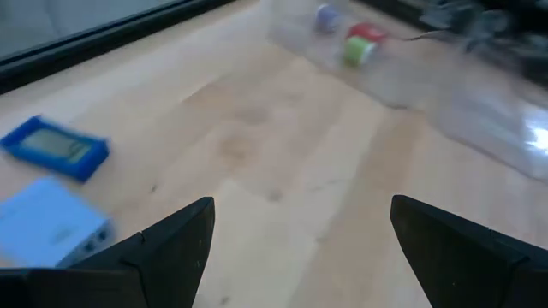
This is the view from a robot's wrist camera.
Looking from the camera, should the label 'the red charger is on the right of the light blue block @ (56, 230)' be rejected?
no

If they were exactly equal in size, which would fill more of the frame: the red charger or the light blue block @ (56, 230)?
the light blue block

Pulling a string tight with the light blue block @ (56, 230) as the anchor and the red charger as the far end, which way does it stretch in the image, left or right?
right

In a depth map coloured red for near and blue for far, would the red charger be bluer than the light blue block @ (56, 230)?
yes

